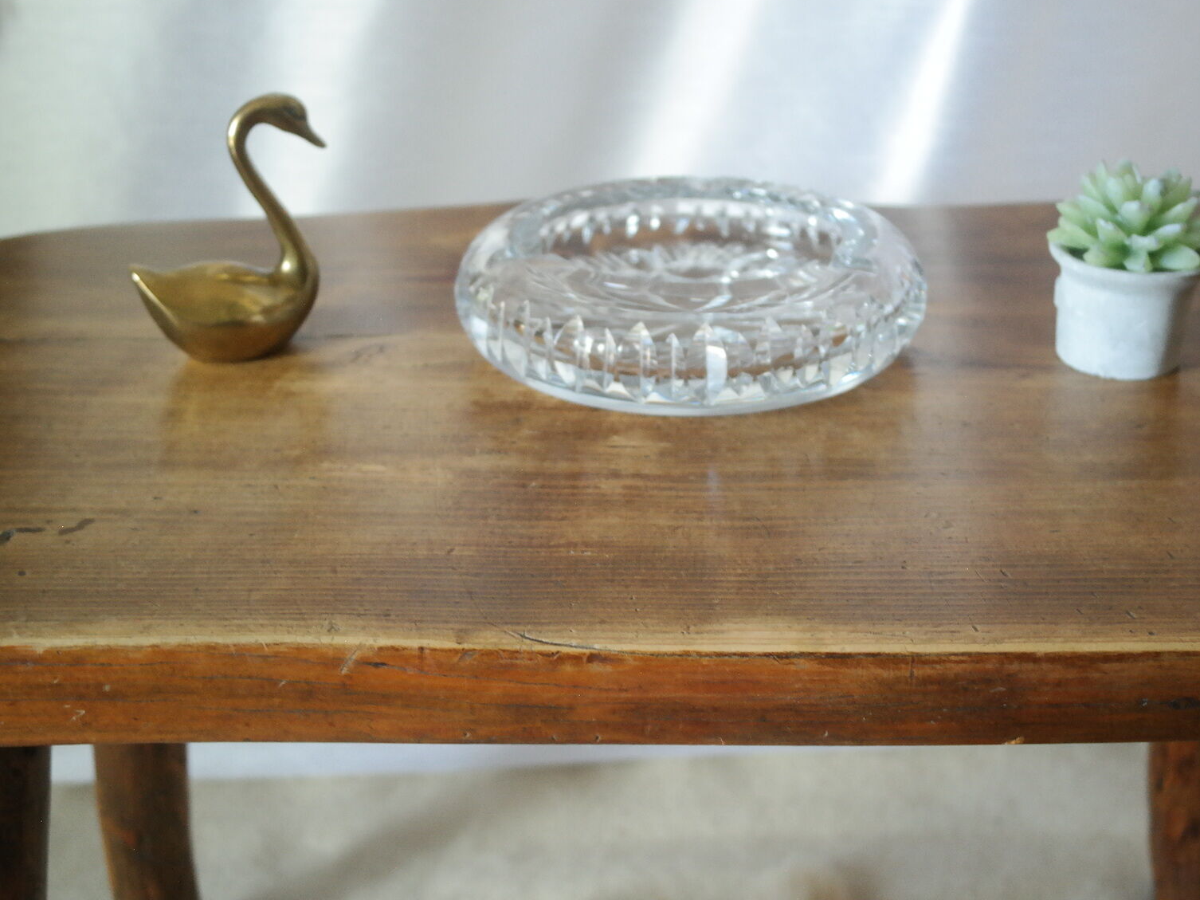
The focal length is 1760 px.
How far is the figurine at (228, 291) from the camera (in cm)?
71.3
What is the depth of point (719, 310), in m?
0.705
